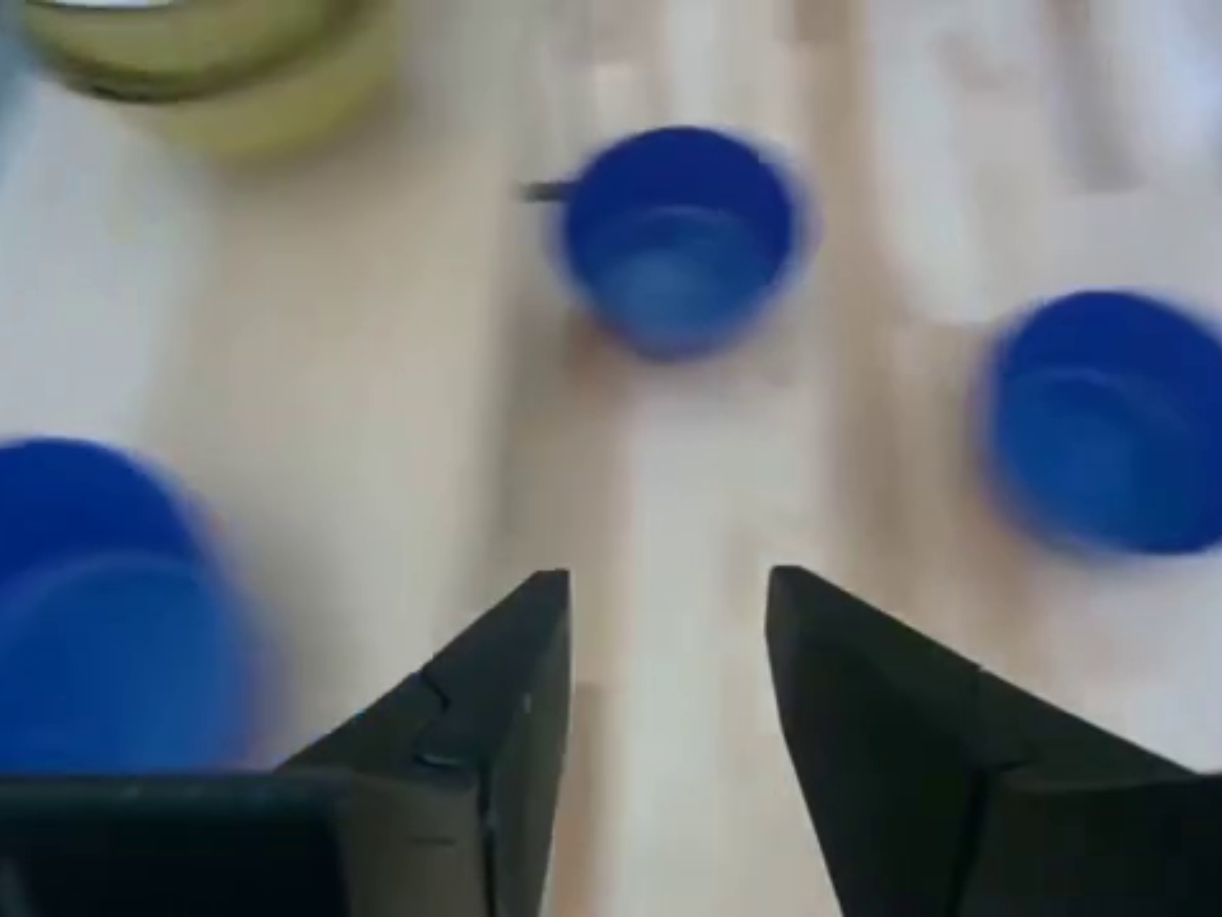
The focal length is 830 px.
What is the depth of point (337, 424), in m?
0.249
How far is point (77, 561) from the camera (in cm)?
24.5
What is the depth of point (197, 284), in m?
0.279
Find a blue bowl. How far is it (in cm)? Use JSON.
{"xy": [1131, 444], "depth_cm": 36.0}
